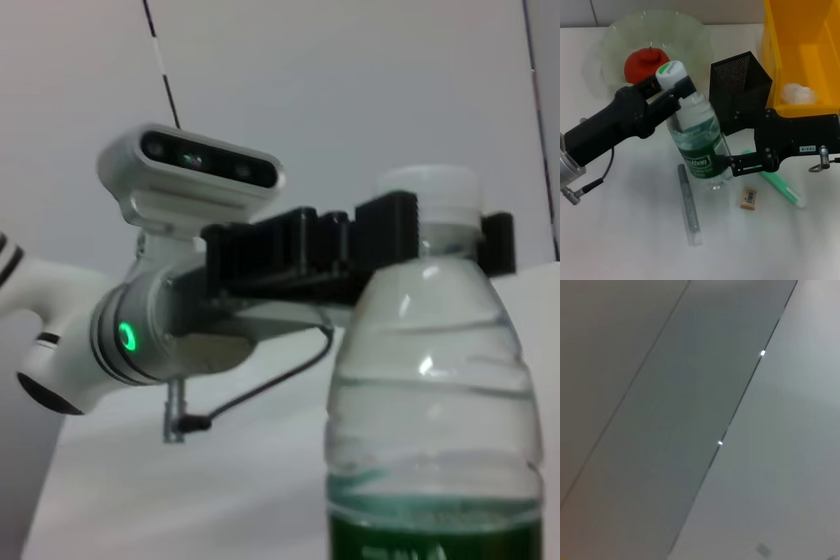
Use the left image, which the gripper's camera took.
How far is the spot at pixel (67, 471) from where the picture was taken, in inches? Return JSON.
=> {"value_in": 24.8}
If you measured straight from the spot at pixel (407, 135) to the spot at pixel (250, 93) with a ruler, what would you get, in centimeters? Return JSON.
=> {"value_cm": 18.9}
